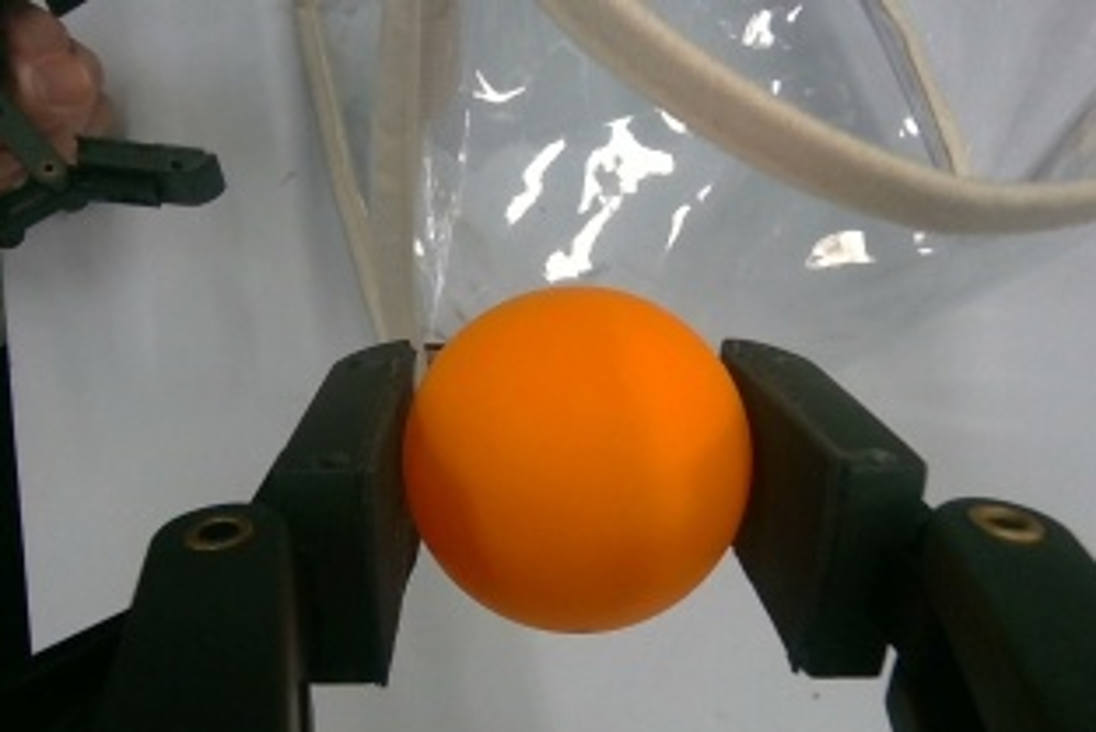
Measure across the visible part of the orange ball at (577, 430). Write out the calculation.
Real size ≈ 4.3 cm
Opposite edges: (577, 288), (577, 628)
Size in the image = 628 − 288 = 340 px
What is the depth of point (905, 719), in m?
0.07
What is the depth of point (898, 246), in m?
0.30
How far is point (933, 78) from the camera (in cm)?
30.7
